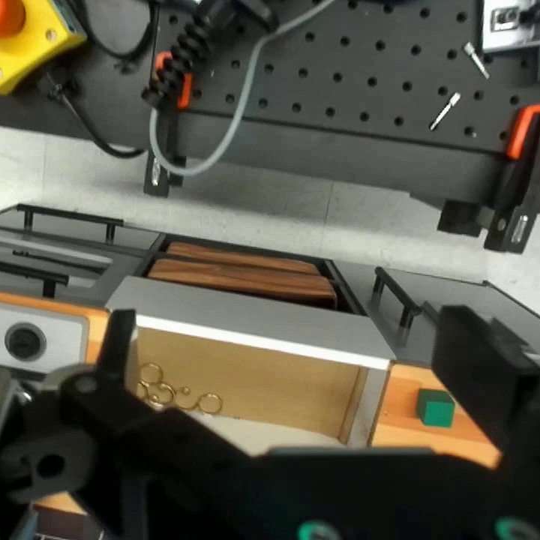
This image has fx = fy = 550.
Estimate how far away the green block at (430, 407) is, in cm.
59.5
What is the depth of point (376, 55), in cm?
41.5
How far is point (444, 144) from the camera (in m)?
0.433
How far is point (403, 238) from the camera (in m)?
1.153
